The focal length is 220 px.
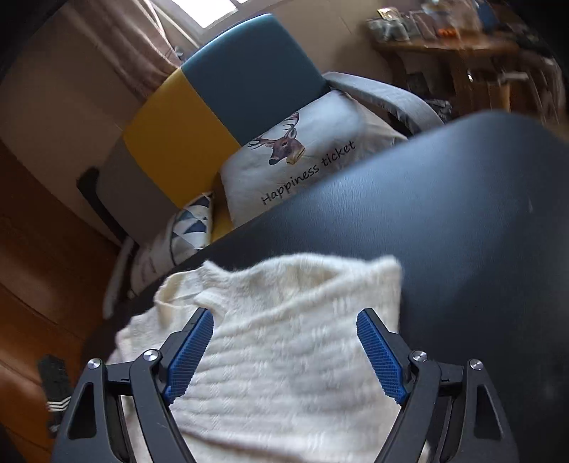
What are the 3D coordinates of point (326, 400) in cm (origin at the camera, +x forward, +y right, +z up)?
(12.5, 3.1, -10.5)

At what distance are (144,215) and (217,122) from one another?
0.541 meters

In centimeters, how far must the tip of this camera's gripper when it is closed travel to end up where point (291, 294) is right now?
5.6

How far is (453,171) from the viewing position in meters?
0.167

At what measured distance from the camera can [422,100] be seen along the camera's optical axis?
26.7 cm

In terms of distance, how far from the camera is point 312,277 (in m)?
0.181

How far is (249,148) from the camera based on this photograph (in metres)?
0.603

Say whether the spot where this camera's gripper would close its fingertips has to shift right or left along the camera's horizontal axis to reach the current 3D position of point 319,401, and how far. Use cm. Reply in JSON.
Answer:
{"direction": "right", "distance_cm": 2.5}

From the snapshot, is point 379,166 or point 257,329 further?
point 379,166

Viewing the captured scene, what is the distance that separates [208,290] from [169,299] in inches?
3.62

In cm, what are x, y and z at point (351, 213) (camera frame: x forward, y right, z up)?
(21.9, 7.2, 3.7)

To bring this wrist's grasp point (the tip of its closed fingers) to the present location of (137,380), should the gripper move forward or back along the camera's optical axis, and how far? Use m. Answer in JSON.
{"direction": "back", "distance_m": 0.076}

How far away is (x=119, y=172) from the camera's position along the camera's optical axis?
0.724 metres

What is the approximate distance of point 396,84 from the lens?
71.7 cm

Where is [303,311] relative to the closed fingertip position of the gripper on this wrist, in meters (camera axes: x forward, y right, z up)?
(0.040, 0.016, -0.013)

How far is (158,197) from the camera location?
80.2cm

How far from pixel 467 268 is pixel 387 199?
4.20 inches

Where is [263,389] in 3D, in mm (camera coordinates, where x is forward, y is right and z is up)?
(153, -16, -115)

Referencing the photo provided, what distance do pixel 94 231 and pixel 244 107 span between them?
4.630 ft

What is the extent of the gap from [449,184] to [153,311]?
429mm

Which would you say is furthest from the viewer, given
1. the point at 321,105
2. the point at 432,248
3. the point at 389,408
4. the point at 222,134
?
the point at 222,134

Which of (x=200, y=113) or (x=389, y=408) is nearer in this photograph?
(x=389, y=408)

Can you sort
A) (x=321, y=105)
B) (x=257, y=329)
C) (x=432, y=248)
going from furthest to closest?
(x=321, y=105) → (x=257, y=329) → (x=432, y=248)

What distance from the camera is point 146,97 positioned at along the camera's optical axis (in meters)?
0.638

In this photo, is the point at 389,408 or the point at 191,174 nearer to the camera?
the point at 389,408

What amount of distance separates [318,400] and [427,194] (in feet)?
0.671

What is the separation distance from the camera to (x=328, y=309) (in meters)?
0.158
